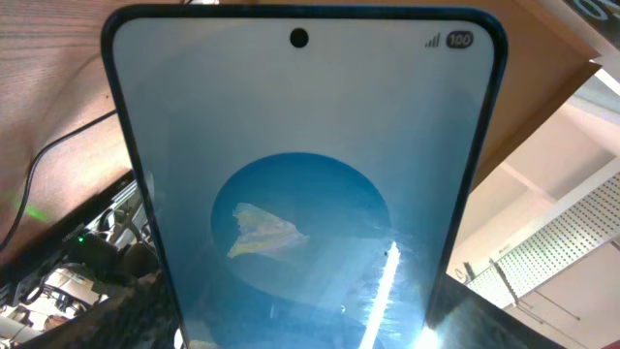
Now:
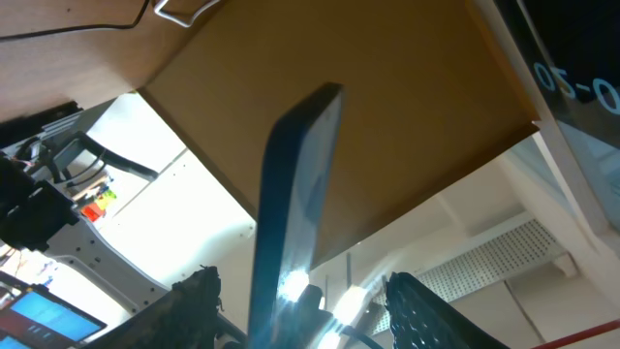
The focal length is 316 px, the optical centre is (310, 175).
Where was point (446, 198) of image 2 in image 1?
[513, 166]
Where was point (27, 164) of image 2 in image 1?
[108, 233]
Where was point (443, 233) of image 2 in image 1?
[521, 204]
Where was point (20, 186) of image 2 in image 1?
[106, 254]
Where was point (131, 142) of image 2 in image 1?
hidden
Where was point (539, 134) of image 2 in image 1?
[602, 70]
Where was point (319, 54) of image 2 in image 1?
hidden
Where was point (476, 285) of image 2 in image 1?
[576, 253]
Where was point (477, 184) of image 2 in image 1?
[546, 143]
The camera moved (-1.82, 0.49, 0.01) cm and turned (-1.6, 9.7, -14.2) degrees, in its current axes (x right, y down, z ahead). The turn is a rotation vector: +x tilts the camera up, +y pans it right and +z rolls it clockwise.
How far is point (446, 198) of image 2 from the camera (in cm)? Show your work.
In image 1: (513, 166)
Lens distortion: small
Without the rotation = (513, 166) rotated by (1.6, -9.7, 14.2) degrees = (442, 198)
Disparity in x = 442 - 446 = -4 px, too small to triangulate
Estimated depth ≈ 263.0 cm
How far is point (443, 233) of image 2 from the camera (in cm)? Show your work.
In image 1: (521, 204)
Lens distortion: small
Without the rotation = (521, 204) rotated by (1.6, -9.7, 14.2) degrees = (440, 233)
Disparity in x = 440 - 443 = -3 px, too small to triangulate
Estimated depth ≈ 299.3 cm
